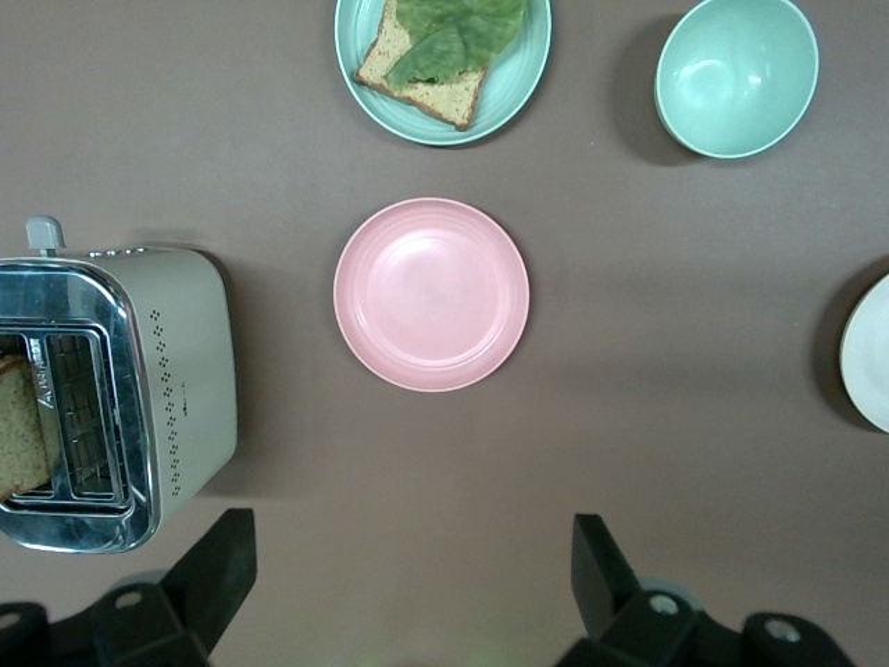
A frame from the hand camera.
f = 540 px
will need to grip the plate at 431,284, how wide is it
[a] 2.0cm
[b] 20.0cm
[c] 9.3cm
[d] 4.4cm
=> [b] 20.0cm
Depth estimate for the plate at 431,284, please.
[a] 34.0cm
[b] 154.4cm
[c] 93.2cm
[d] 56.3cm
=> [d] 56.3cm
